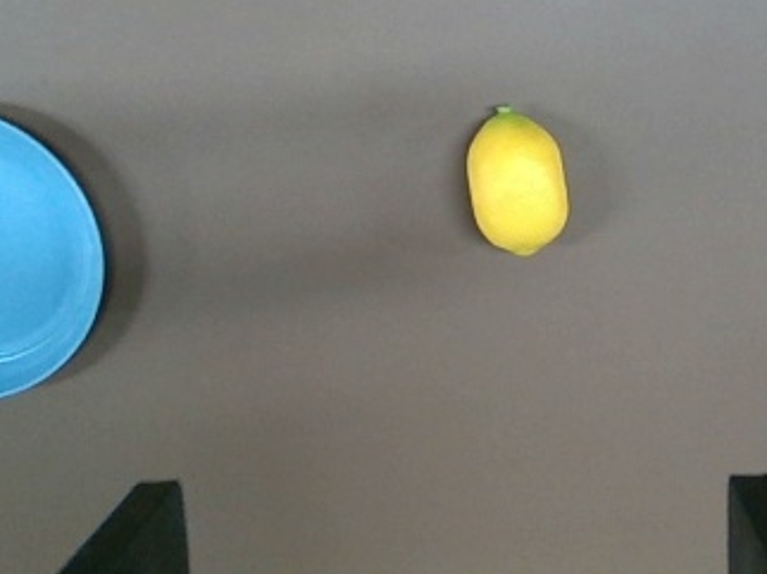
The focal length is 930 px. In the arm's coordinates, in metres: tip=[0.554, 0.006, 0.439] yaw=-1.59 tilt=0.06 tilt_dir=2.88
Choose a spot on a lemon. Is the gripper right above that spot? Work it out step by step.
Lemon: pixel (518, 184)
Going straight down, the gripper lands at: (505, 135)
Offset right in the image ~ 0.008 m
Offset up in the image ~ -0.027 m
Image right, in the arm's axes = (cos(yaw), sin(yaw)) = (cos(-1.59), sin(-1.59)) = (-0.019, -1.000)
Image up, in the arm's axes = (-sin(yaw), cos(yaw)) = (1.000, -0.019)
Move = offset right * image right + offset up * image up = 0.008 * (-0.019, -1.000) + (-0.027) * (1.000, -0.019) = (-0.027, -0.007) m
New position = tip + move = (0.554, 0.006) + (-0.027, -0.007) = (0.527, -0.001) m
Distance to move = sqrt((-0.027)**2 + (-0.007)**2) = 0.028 m
Lined up (within 0.02 m)? 0.028 >= 0.02, so no
